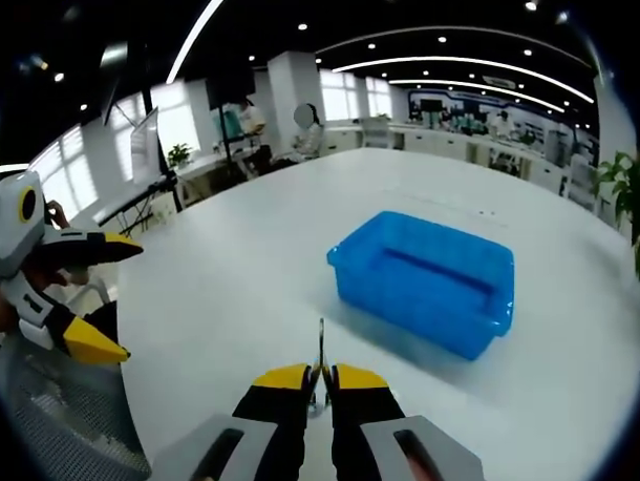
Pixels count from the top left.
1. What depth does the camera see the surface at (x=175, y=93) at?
9.1 ft
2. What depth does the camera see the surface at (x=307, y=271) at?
0.9 ft
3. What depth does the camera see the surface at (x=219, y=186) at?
7.8 ft
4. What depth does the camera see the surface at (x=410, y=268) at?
0.8 ft
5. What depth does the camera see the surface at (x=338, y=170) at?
2.2 ft
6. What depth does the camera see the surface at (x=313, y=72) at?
11.1 ft
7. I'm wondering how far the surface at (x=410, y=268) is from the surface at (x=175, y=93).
15.2 ft
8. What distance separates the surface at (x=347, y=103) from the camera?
16.5 ft
